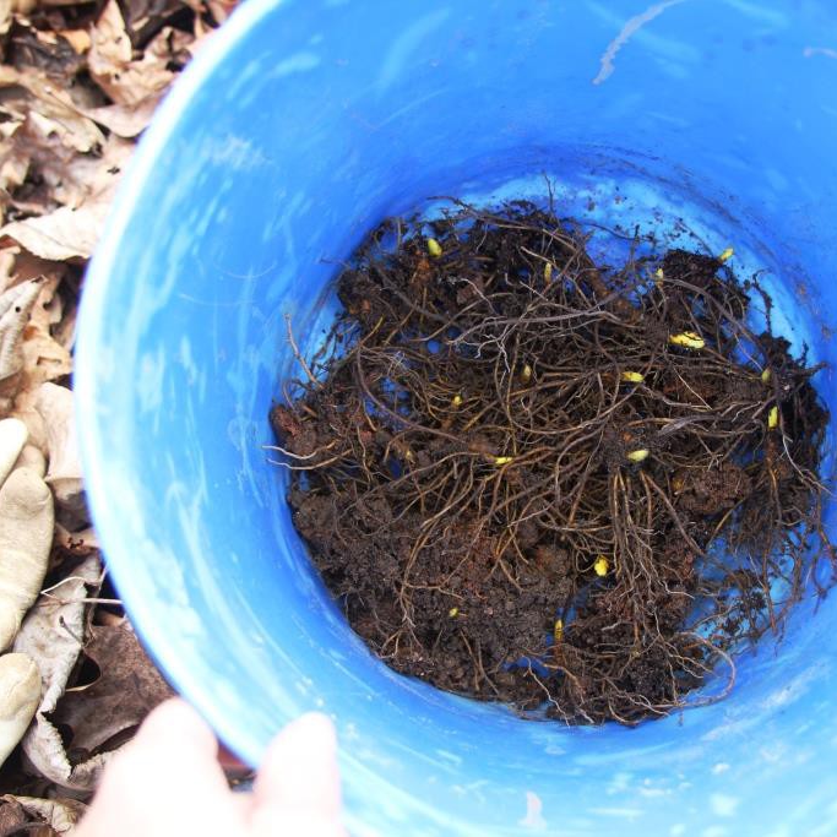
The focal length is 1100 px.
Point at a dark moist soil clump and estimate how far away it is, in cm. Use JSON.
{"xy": [558, 465], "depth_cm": 39.6}
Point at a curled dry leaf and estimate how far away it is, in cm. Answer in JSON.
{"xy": [56, 668], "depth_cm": 40.7}
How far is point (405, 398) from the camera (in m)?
0.42
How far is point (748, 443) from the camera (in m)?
0.41
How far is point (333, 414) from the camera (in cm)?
40.2
